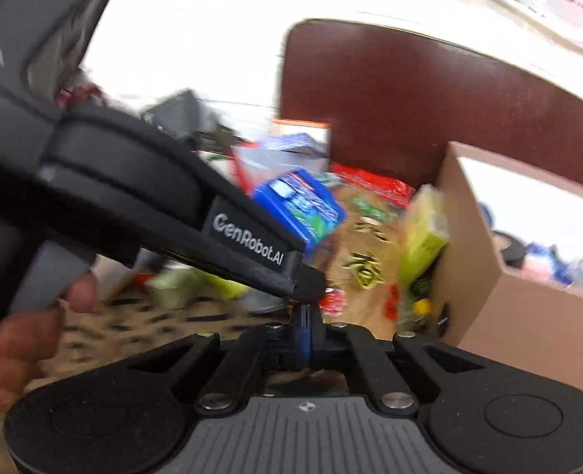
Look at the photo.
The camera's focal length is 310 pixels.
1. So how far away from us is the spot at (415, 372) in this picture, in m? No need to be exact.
0.07 metres.
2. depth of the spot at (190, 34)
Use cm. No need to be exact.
39 centimetres.
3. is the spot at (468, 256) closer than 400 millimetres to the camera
Yes.
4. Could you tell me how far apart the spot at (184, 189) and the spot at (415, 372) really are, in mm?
71 millimetres.
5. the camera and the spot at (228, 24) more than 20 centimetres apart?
Yes.
